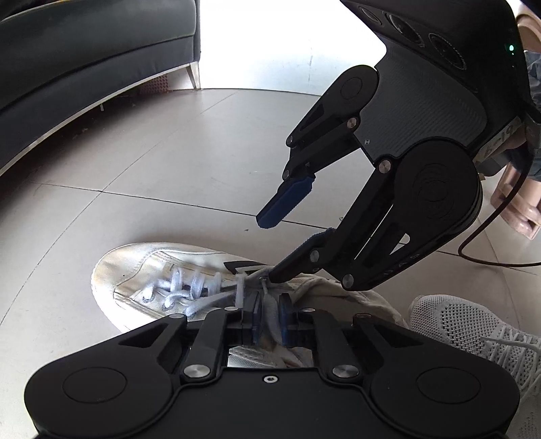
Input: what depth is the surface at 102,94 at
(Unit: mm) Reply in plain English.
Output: The surface at 102,94 is at a depth of 429 millimetres.
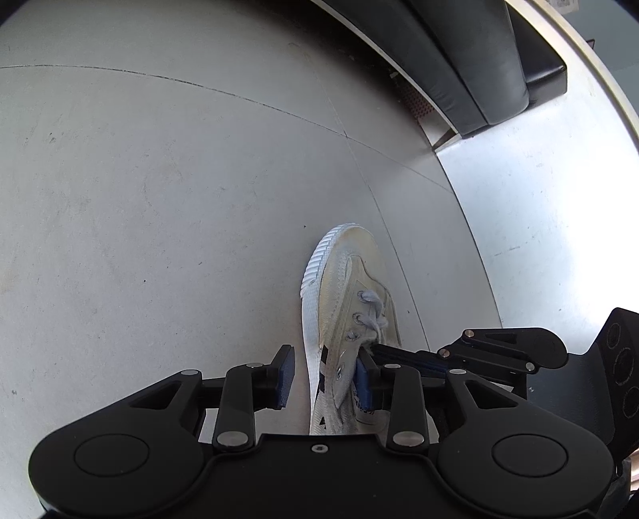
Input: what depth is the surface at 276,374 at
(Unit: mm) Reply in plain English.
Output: The surface at 276,374 is at a depth of 103 millimetres.
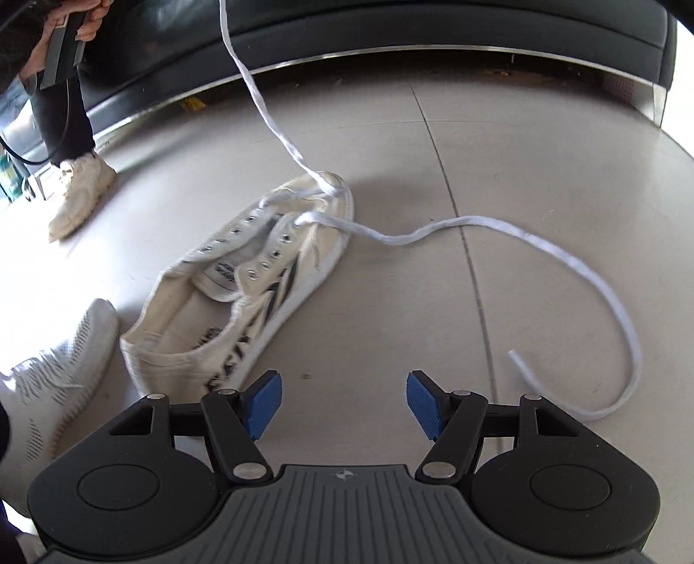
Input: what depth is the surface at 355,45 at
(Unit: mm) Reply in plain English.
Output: The surface at 355,45 is at a depth of 469 millimetres.
